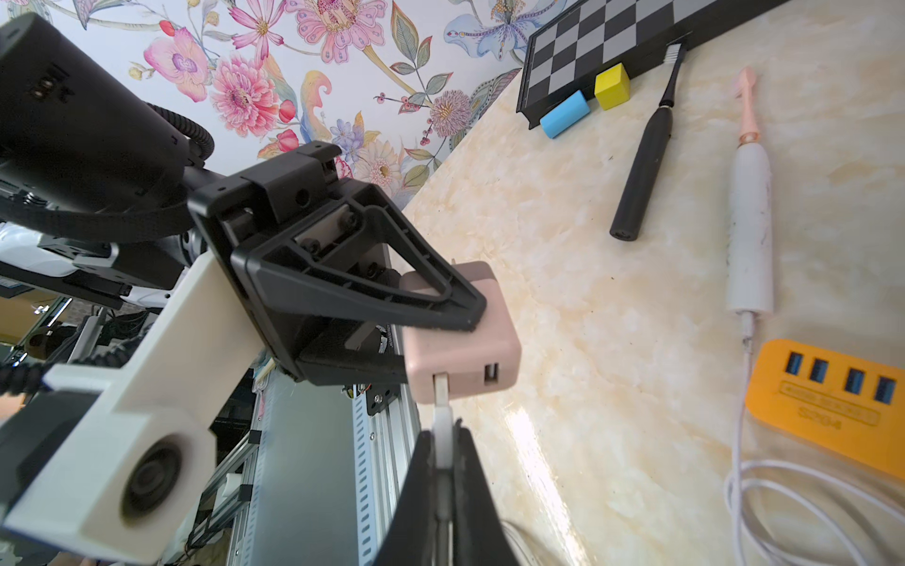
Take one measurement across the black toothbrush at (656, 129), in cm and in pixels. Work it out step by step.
True size ≈ 21.6 cm
Edges: (622, 239), (683, 45)
Size in pixels = √((683 − 622)² + (239 − 45)²) = 203 px
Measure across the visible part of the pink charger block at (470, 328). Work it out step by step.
True size ≈ 3.7 cm
Edges: (402, 342), (512, 321)
Size in pixels = √((512 − 402)² + (342 − 321)²) = 112 px
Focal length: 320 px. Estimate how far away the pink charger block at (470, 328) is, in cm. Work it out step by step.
Distance = focal length × true size ÷ size in pixels = 320 × 3.7 ÷ 112 = 10.6 cm
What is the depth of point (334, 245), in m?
0.127
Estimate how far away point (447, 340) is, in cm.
10.3
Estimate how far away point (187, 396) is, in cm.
10.5
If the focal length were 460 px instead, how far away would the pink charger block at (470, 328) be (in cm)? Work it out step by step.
Distance = focal length × true size ÷ size in pixels = 460 × 3.7 ÷ 112 = 15.2 cm
